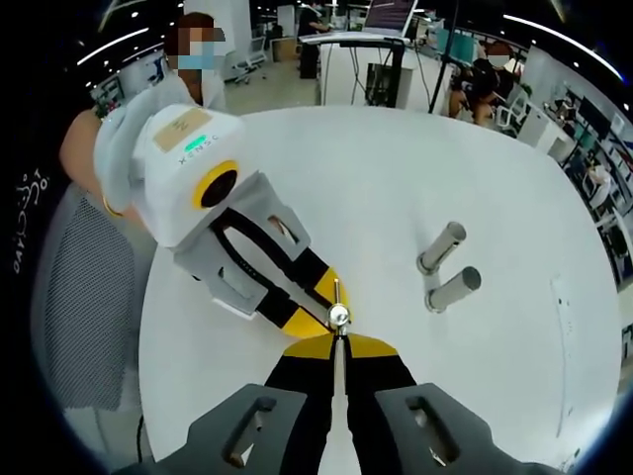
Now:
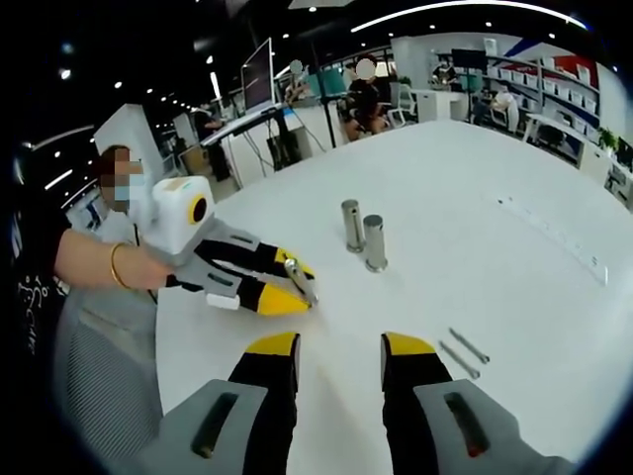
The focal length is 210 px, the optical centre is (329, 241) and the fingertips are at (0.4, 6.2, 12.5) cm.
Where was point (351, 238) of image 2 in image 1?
[430, 257]
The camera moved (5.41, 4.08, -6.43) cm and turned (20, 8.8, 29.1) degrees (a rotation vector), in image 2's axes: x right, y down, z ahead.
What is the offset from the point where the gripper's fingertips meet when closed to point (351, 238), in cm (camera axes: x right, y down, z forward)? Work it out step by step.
Same point in image 1: (430, 257)
Lens distortion: too large to triangulate
Depth ≈ 25.1 cm
Right of the camera = (x - centre x) · depth / focal length = (351 - 329) · 25.1 / 210 = 2.6 cm
Down from the camera = (y - centre y) · depth / focal length = (238 - 241) · 25.1 / 210 = -0.4 cm
From the fingertips = (right, down, depth) - fingertips = (2.6, -0.4, 25.1) - (0.4, 6.2, 12.5) = (2.2, -6.6, 12.6) cm
If I closed now, would that point be between the fingertips? no
